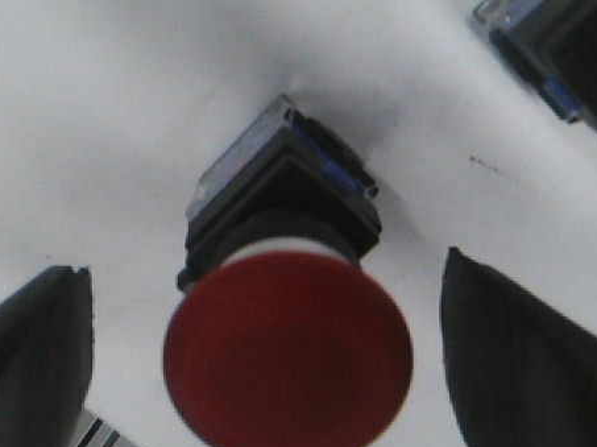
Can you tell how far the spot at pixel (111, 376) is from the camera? 7.7 in
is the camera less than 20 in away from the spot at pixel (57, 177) yes
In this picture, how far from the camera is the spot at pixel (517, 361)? 3.8 in
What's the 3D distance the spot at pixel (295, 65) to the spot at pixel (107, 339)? 3.8 in
